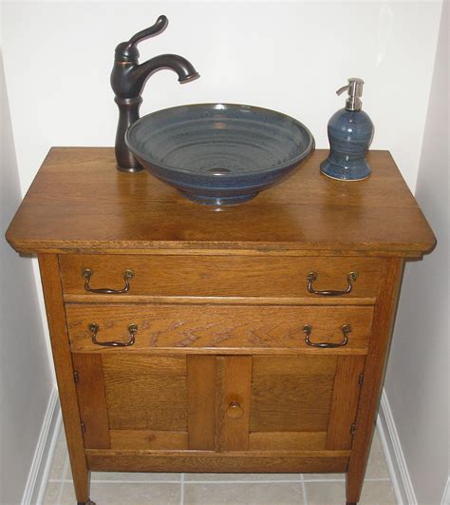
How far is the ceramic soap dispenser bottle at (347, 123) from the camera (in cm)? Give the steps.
Opposite edges: (353, 78), (344, 181)
Physical size ≈ 23.6 cm
Size in the image = sqrt((353 - 344)^2 + (181 - 78)^2) = 103 px
Focal length ≈ 680 px
Depth = focal length * physical size / size in the image = 680 * 23.6 / 103 = 155.8 cm
